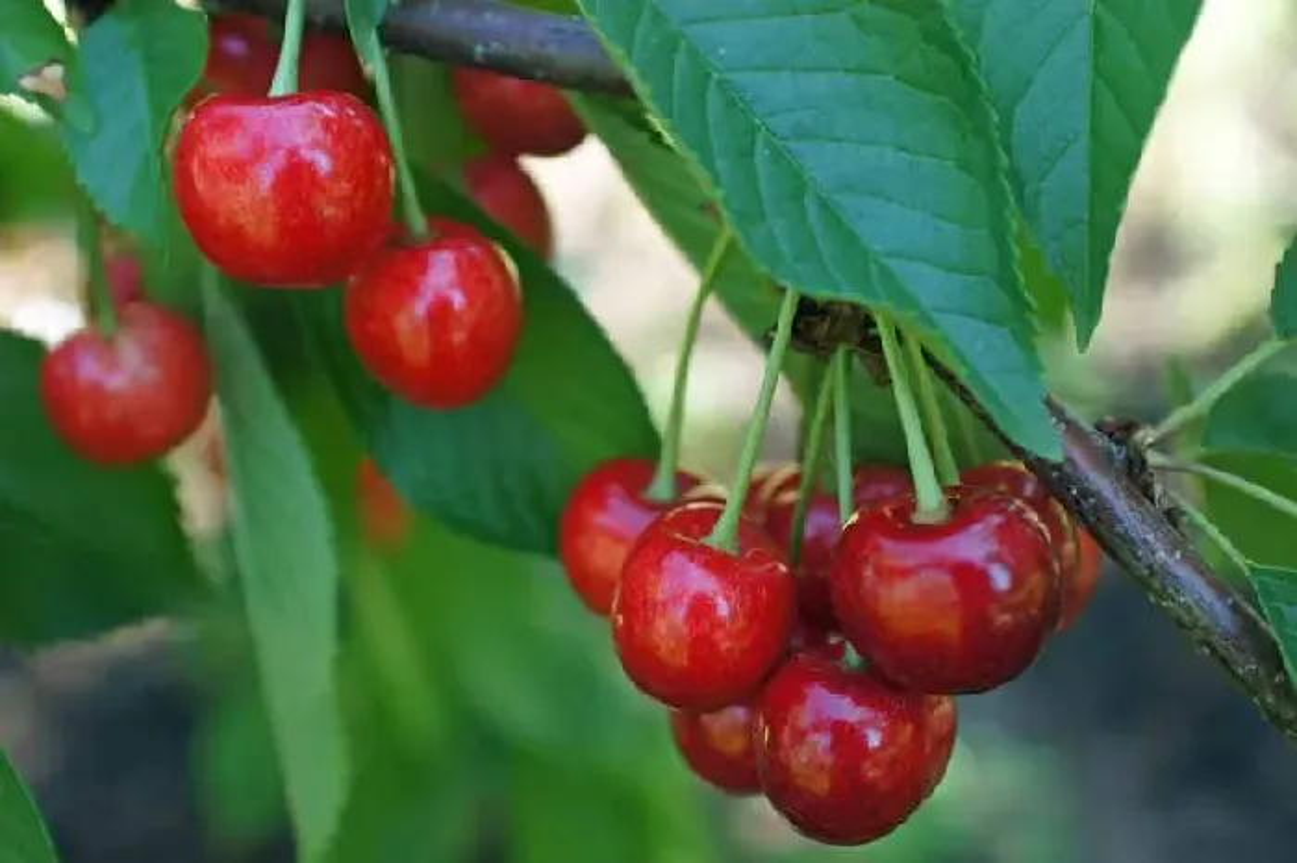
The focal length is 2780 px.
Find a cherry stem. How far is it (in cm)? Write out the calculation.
Position in the image: (682, 376)
Endpoints: (660, 502), (727, 225)
Span in the image = sqrt((727 - 660)^2 + (502 - 225)^2) = 285 px
True span: about 2.9 cm
Distance from the camera = focal length * true span / span in the image = 2780 * 2.9 / 285 = 28.3 cm
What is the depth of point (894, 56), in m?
0.228
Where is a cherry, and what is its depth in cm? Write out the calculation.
Position in the image: (947, 591)
Endpoints: (832, 591), (1058, 591)
Span in the image = 1058 - 832 = 226 px
True span: about 2.0 cm
Distance from the camera = focal length * true span / span in the image = 2780 * 2.0 / 226 = 24.6 cm
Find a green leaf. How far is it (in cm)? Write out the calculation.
Position in the image: (282, 575)
Endpoints: (215, 280), (321, 858)
Span in the image = sqrt((321 - 215)^2 + (858 - 280)^2) = 588 px
True span: about 6.4 cm
Distance from the camera = focal length * true span / span in the image = 2780 * 6.4 / 588 = 30.3 cm
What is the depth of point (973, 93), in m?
0.226
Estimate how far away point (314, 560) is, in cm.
29.9
